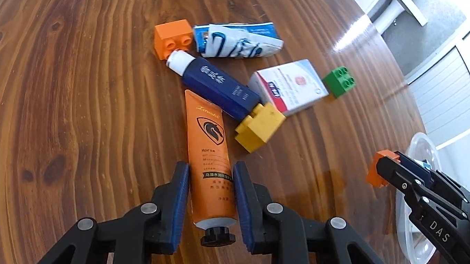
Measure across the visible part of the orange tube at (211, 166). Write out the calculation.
Physical span ≈ 2.2 cm
Edges: (190, 168), (229, 166)
Apparent span = √((229 - 190)² + (168 - 166)²) = 39 px
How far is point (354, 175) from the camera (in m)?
0.188
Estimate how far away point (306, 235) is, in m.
0.062
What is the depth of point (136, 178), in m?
0.147
